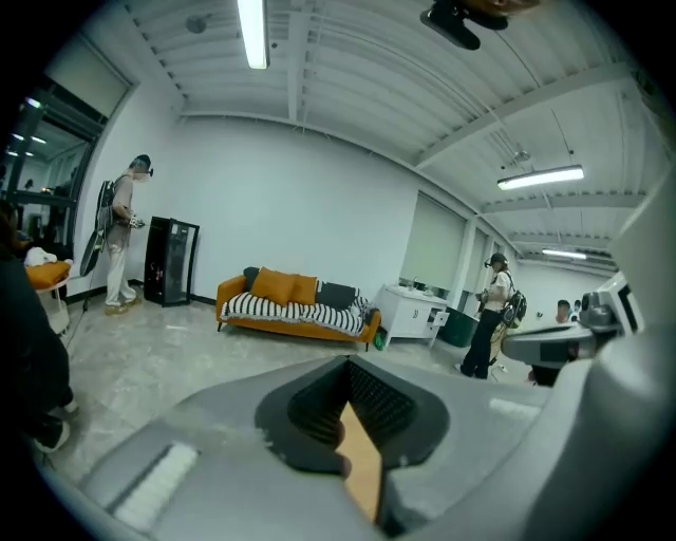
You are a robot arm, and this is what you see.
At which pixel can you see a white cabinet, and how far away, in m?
[414, 313], 1.77m
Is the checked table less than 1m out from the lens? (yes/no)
No checked table in view
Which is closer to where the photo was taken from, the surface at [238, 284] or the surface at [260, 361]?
The surface at [260, 361]
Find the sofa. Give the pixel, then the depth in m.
[296, 306], 1.48m
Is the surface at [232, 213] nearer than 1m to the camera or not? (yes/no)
No
